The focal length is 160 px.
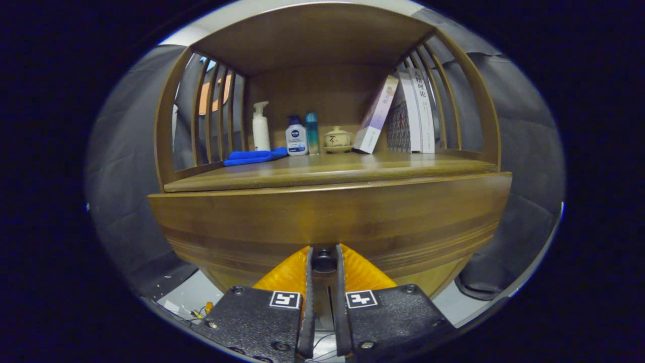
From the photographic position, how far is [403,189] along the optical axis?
0.446ft

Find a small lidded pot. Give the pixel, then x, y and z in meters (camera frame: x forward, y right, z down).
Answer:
[337, 138], at (0.409, 0.028, -0.134)

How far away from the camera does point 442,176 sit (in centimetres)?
14.1

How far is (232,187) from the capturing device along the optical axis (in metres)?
0.15

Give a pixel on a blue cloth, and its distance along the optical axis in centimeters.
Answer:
[254, 157], 35.8 centimeters

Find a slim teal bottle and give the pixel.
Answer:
(312,132)

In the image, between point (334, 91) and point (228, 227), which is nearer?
point (228, 227)

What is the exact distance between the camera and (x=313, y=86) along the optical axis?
43.7cm

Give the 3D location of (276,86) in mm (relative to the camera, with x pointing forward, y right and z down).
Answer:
(436, -170, -376)

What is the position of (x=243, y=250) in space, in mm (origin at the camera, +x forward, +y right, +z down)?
(165, -104, 95)

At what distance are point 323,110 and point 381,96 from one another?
21.8 centimetres

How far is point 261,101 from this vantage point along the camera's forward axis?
0.45 meters

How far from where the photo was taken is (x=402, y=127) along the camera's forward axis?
1.104 ft

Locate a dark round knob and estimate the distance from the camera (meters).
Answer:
(324, 258), 0.125 meters

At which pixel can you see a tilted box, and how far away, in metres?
[375,115], 0.307 metres

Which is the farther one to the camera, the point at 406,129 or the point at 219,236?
the point at 406,129

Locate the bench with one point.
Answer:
(327, 169)

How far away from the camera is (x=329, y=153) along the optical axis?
446mm

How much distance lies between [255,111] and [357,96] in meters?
0.32

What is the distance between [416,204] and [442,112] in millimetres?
285

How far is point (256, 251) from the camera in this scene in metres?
0.16

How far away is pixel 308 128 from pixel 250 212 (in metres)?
0.37

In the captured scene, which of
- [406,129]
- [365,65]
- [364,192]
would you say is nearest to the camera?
[364,192]
